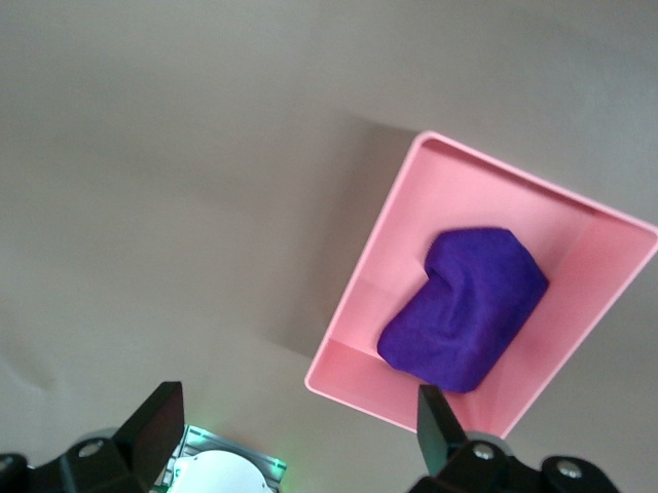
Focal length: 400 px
### If the end effector should aim straight at the pink bin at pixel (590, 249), what in-plane move is needed? Answer in a sentence.
Slide 0.300 m right and 0.027 m up.

### how far is the pink bin in front of gripper along the direction its pointing
Tell me briefly.
Roughly 0.275 m ahead of the tips.

